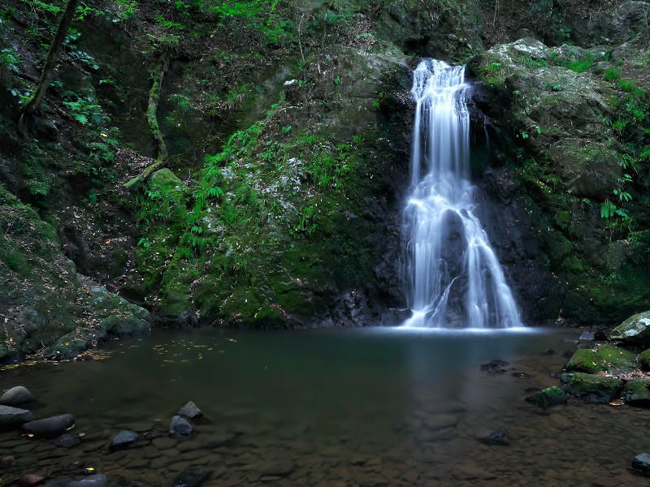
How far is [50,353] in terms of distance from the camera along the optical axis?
6.59 m

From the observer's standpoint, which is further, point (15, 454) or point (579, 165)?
point (579, 165)

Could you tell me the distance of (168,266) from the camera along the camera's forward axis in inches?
418

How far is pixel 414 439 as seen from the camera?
4.15 m

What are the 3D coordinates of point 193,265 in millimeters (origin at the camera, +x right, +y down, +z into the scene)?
(-3364, 554, 10625)

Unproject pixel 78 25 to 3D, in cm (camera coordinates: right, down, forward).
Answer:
(-817, -723, 1379)

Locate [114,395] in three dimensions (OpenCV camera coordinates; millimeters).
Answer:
(-2614, 1899, 5175)

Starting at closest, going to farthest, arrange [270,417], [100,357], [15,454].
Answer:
[15,454] < [270,417] < [100,357]

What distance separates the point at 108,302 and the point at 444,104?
36.2 ft

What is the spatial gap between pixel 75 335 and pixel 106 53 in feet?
36.1

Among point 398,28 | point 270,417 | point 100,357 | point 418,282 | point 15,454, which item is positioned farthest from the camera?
point 398,28

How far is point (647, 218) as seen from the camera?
10.9 m

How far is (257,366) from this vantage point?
266 inches

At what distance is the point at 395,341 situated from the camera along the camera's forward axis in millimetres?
8776

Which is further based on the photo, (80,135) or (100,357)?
(80,135)

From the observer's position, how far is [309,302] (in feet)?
33.0

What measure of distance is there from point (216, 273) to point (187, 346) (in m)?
2.78

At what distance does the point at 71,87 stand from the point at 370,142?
901 centimetres

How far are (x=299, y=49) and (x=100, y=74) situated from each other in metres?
7.30

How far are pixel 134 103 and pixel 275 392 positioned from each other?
11906 mm

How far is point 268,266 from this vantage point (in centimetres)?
1026

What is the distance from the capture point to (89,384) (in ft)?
18.2

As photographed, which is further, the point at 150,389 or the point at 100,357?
the point at 100,357
